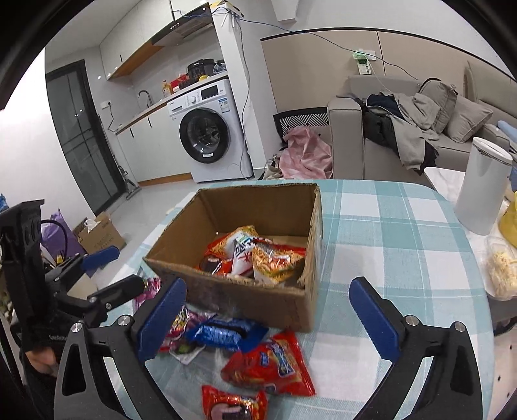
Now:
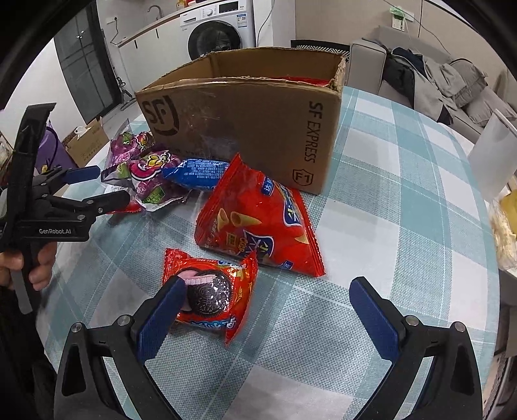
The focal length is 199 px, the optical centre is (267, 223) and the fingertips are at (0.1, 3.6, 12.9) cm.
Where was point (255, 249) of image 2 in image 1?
[263, 391]
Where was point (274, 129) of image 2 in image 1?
[264, 308]
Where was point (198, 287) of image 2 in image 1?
[230, 414]
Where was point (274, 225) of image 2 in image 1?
[273, 378]
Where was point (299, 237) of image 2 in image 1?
[293, 379]
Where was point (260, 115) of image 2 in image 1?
[251, 301]
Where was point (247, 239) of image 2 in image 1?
[257, 387]
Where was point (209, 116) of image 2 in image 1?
[212, 293]
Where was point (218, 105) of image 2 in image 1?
[217, 290]
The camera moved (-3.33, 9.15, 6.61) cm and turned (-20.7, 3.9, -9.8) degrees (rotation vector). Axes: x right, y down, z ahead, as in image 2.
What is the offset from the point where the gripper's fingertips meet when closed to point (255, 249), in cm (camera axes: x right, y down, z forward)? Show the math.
In image 1: (263, 391)
Lens distortion: too large to triangulate
Depth: about 15.0 cm
Right of the camera = (x - centre x) * depth / focal length = (255 - 267) * 15.0 / 199 = -0.9 cm
Down from the camera = (y - centre y) * depth / focal length = (249 - 223) * 15.0 / 199 = 2.0 cm
Offset = (right, down, depth) - fingertips = (-0.9, 2.0, 15.0) - (0.1, 3.6, 12.9) = (-1.0, -1.6, 2.1) cm
Between the fingers? no
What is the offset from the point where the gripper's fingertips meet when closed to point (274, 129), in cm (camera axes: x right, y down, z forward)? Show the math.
In image 1: (264, 308)
Lens distortion: too large to triangulate
Depth: about 15.6 cm
Right of the camera: about 0.6 cm
Down from the camera: about -8.0 cm
Offset = (right, down, depth) - fingertips = (0.6, -8.0, 15.6) - (0.1, 3.6, 12.9) = (0.5, -11.6, 2.7) cm
Between the fingers? no
